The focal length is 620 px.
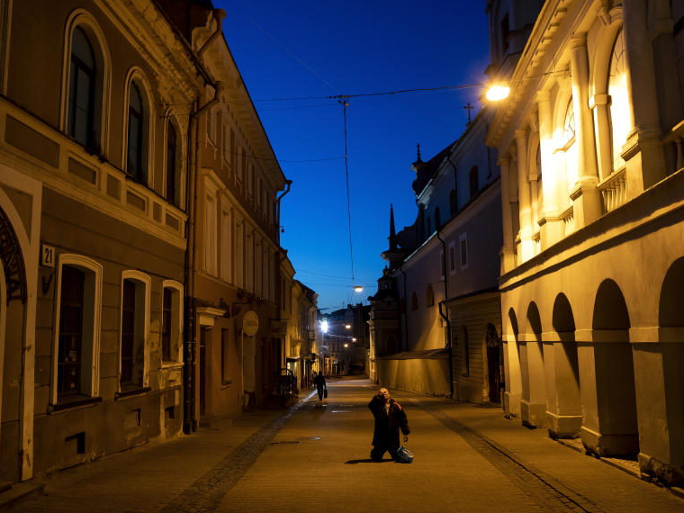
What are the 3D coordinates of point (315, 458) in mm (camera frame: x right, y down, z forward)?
(-504, 3811, 11563)

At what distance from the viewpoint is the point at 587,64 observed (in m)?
12.6

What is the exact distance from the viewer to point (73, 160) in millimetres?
9632

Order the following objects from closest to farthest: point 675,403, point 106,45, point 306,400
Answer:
point 675,403, point 106,45, point 306,400

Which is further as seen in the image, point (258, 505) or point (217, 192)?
point (217, 192)

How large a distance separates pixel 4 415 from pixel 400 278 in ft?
150

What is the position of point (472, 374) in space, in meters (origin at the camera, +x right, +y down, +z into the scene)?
(5.61, 5.12, 26.77)

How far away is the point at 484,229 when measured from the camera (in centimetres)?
2718

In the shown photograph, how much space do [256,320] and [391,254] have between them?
131 ft

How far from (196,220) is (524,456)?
958 centimetres

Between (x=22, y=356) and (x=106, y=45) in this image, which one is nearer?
(x=22, y=356)

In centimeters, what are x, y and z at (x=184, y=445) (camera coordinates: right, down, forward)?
(-334, 400, 1293)

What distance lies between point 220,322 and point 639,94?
12896mm

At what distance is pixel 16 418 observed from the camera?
7.91m

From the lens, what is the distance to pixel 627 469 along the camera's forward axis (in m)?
10.1

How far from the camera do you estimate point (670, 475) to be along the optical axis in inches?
339

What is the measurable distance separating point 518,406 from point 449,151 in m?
23.8

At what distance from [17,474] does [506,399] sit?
15.0 meters

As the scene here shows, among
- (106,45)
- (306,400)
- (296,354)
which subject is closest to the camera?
(106,45)

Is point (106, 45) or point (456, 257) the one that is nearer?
point (106, 45)

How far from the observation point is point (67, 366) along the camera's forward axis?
9820 millimetres

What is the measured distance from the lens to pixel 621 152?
1019 centimetres

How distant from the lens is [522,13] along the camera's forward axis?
74.0 feet
